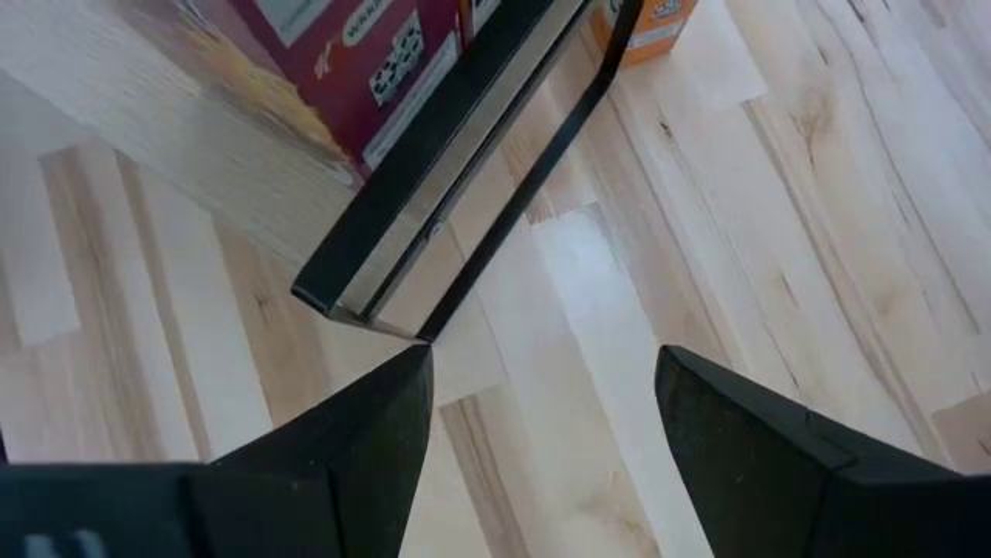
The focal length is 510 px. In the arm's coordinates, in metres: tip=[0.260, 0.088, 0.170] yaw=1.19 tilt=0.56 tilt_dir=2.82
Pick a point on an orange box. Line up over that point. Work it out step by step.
Orange box: at (655, 36)
Going straight down, the gripper lands at: (532, 378)
Gap right in the picture: about 0.074 m
Gap up in the picture: about 0.199 m
Picture right, in the arm's axes = (cos(yaw), sin(yaw)) = (cos(1.19), sin(1.19)) = (0.372, 0.928)
Picture up, in the arm's axes = (-sin(yaw), cos(yaw)) = (-0.928, 0.372)
Move = gap right * picture right + gap up * picture up = 0.074 * (0.372, 0.928) + 0.199 * (-0.928, 0.372) = (-0.157, 0.143) m
New position = tip + move = (0.260, 0.088) + (-0.157, 0.143) = (0.103, 0.231) m
Length of the move = sqrt((-0.157)^2 + 0.143^2) = 0.212 m
Lined up to begin with (within 0.02 m)? 0.212 >= 0.02, so no
